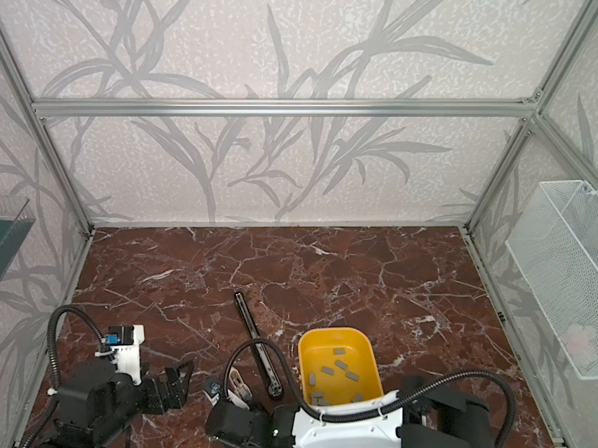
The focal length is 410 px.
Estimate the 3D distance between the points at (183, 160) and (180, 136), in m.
0.07
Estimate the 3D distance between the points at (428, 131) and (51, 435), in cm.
104.0
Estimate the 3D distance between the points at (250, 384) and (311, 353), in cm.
15.9
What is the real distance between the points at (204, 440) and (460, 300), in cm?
73.7
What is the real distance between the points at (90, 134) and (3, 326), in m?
0.51
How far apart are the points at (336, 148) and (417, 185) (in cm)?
28.6
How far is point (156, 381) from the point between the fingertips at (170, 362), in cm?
10.7
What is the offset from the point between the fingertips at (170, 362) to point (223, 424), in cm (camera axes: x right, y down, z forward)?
10.3, 7.0, -9.8
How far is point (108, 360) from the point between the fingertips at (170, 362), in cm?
18.2
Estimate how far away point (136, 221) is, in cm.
127.4
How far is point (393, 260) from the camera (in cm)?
116.0
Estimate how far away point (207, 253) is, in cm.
117.4
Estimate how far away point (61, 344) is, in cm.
98.4
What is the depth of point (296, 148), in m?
1.08
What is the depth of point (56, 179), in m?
1.09
